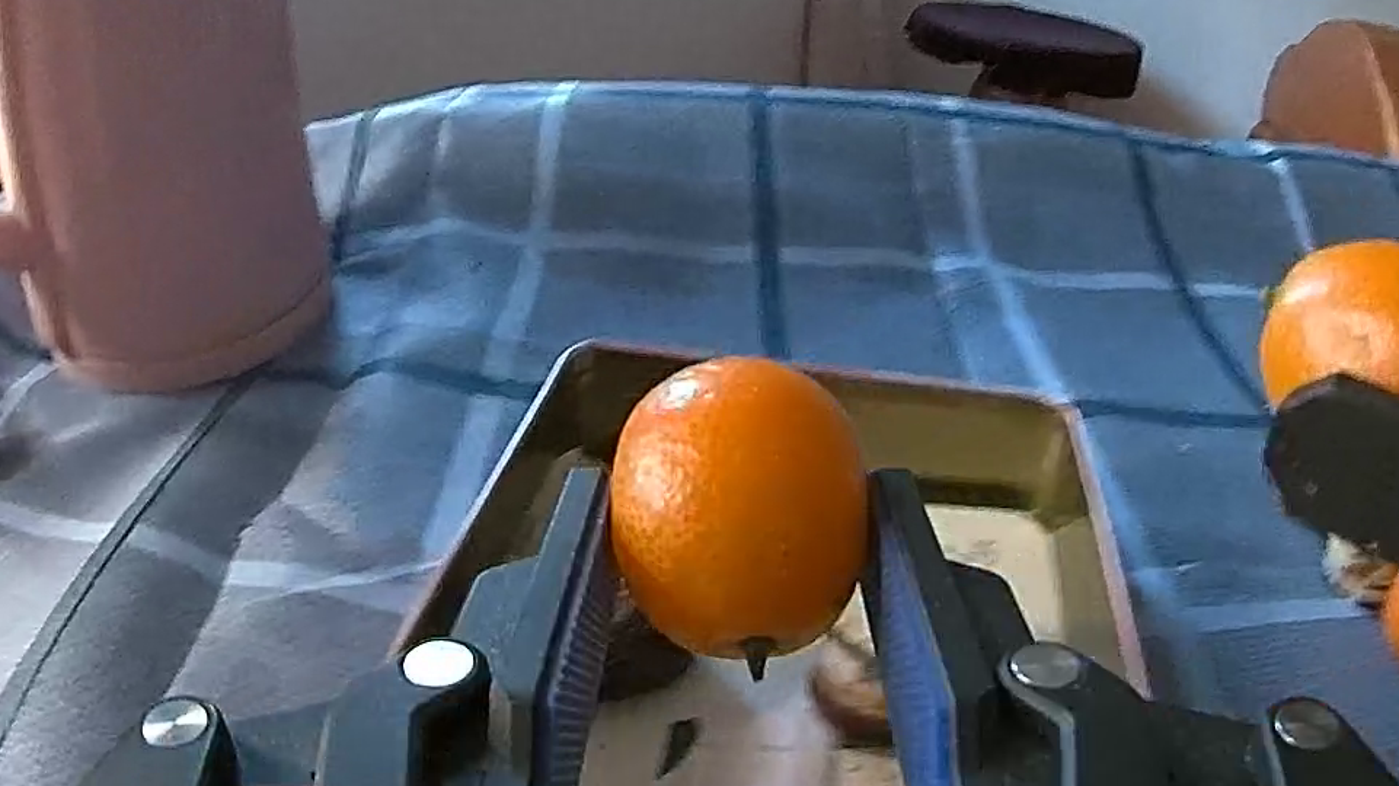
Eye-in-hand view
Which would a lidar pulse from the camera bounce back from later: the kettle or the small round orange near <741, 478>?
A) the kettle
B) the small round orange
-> A
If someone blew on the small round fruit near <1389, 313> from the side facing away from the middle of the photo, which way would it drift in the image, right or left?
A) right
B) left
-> B
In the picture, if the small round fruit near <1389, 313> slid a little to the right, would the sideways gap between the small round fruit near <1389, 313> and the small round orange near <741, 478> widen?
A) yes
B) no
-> A
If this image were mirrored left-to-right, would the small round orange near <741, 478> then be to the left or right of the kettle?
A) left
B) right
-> A
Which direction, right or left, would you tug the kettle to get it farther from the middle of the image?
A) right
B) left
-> B
